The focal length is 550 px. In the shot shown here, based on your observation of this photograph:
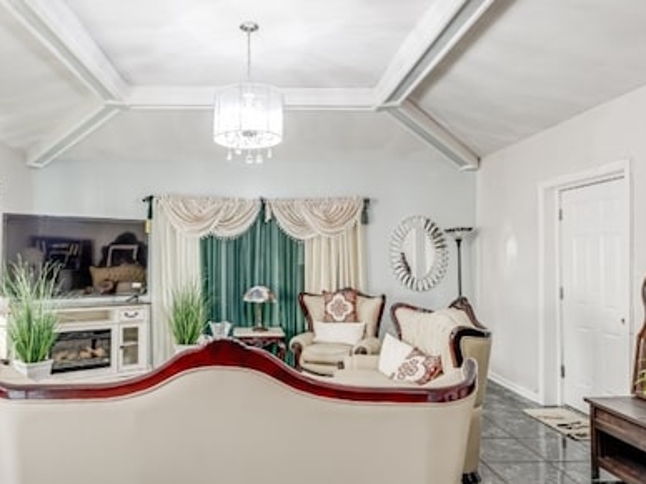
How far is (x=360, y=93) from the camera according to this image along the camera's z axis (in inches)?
208

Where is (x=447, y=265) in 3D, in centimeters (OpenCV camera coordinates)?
(142, 28, 658)

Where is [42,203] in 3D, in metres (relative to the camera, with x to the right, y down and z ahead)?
(-3.20, -0.44, 5.99)

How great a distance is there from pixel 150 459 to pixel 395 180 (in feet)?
17.3

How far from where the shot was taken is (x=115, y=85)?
461 centimetres

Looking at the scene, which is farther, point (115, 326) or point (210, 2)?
point (115, 326)

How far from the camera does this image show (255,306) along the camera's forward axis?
6246 millimetres

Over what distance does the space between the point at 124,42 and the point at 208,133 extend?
1.81 meters

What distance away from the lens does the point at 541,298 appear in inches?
208

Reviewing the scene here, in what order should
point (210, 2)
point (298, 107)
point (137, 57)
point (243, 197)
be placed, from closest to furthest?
point (210, 2), point (137, 57), point (298, 107), point (243, 197)

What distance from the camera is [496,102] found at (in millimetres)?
4946

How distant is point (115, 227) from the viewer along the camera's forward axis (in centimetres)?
584

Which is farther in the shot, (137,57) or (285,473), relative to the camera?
(137,57)

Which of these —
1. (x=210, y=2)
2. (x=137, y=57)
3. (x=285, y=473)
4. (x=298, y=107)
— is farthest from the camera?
(x=298, y=107)

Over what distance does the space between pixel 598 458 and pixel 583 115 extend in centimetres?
270

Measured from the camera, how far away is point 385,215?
6523 mm

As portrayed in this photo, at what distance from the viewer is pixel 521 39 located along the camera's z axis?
3.83m

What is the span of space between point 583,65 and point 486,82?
77 centimetres

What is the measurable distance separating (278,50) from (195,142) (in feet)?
6.46

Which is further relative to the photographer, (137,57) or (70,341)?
(70,341)

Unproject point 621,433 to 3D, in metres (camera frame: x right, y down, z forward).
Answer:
(1.68, 1.09, 3.25)

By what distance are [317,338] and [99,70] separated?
3290 mm

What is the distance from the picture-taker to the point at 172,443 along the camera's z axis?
1.67 meters
